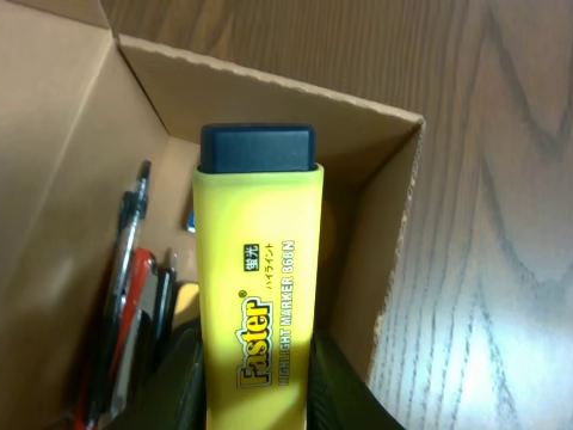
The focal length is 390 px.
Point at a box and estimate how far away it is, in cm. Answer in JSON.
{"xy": [26, 103], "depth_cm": 15.4}
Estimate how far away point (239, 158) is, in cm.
7.1
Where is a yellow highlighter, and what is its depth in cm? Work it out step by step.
Location: (257, 178)
Opposite edges: (198, 277), (314, 277)
Apparent size = 314 − 198 = 116 px
Real size ≈ 2.3 cm
Distance from the camera = focal length × real size / apparent size = 390 × 2.3 / 116 = 7.7 cm
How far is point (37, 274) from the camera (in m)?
0.155
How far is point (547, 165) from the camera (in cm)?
25.1
